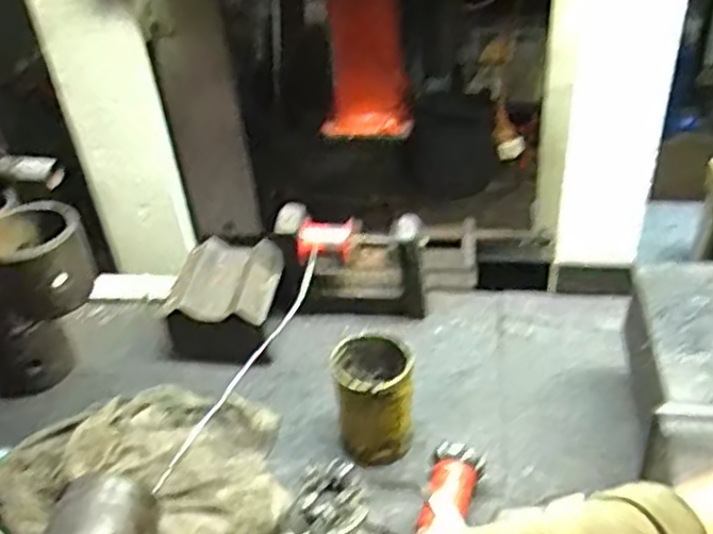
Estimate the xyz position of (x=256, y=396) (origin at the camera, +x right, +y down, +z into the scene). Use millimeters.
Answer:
(-112, 145, 819)

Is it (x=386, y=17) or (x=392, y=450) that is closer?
(x=392, y=450)

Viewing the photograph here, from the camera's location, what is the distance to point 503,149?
1.323 meters

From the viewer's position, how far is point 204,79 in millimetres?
1305

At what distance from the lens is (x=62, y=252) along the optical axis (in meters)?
0.695

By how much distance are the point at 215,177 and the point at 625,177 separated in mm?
780

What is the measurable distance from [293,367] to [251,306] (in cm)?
8.3

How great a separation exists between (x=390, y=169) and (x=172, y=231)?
1.841 m

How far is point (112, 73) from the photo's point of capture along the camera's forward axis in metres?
0.949

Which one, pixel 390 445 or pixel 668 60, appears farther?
pixel 668 60

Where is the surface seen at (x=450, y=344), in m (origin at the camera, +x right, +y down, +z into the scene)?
(0.112, 0.092, 0.860)

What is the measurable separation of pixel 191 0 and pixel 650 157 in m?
0.769

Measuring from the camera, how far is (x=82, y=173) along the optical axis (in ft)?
3.413

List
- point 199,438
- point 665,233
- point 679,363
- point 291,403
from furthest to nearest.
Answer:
point 665,233 > point 291,403 > point 199,438 > point 679,363

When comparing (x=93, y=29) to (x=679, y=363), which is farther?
(x=93, y=29)

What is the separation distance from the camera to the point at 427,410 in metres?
0.782

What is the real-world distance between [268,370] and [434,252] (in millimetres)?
447

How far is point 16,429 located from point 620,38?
0.826m

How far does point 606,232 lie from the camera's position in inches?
37.65

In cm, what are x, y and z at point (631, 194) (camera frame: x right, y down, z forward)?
(35.5, -9.4, 92.9)

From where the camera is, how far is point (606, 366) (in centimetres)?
83.3

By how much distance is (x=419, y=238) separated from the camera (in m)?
0.808

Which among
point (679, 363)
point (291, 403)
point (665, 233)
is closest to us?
point (679, 363)
